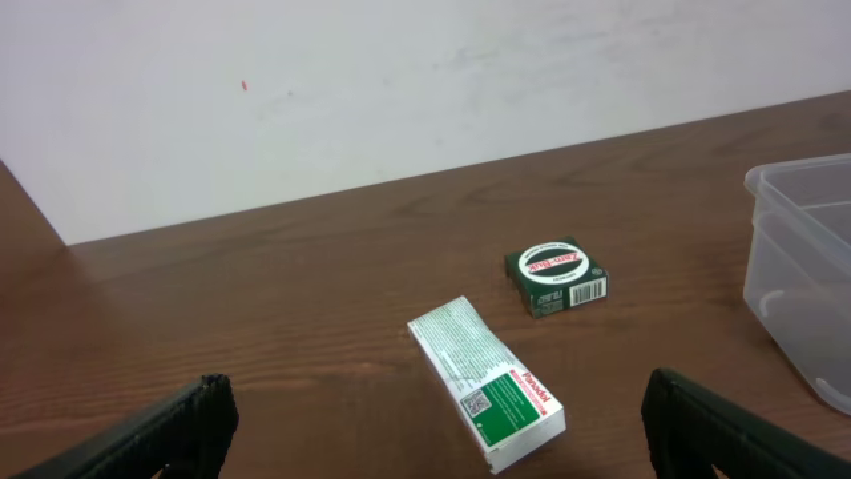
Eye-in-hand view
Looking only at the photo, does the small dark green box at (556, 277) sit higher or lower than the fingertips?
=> Higher.
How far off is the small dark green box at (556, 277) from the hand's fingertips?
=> 0.261 meters.
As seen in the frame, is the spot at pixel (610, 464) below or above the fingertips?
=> Below.
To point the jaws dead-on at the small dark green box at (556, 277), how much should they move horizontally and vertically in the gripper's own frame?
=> 0.100 meters right / 0.102 meters down.
